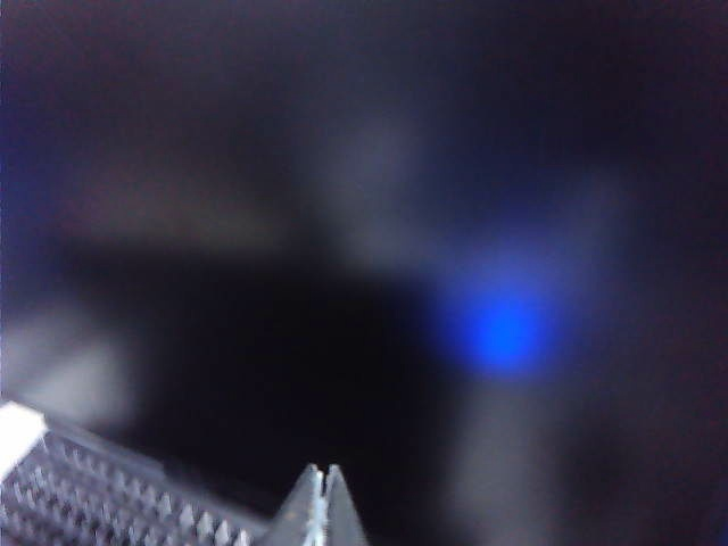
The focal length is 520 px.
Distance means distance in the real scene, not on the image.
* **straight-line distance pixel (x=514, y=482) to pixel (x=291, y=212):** 0.167 m
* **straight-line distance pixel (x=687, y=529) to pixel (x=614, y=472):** 0.039 m
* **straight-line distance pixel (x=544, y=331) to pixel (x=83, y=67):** 0.243 m
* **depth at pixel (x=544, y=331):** 0.208 m
